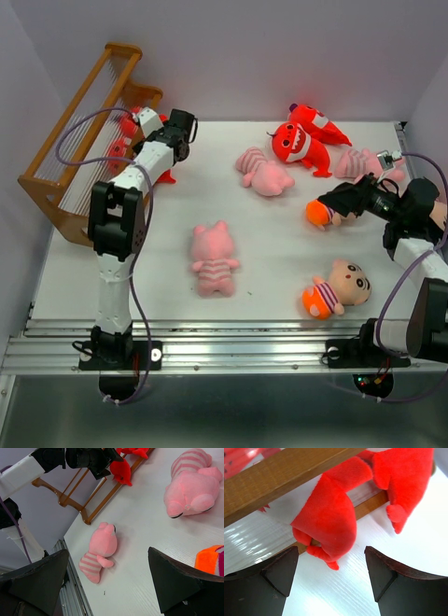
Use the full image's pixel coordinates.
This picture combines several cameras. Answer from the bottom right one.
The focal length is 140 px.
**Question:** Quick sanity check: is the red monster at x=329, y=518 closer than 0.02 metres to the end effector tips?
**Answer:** No

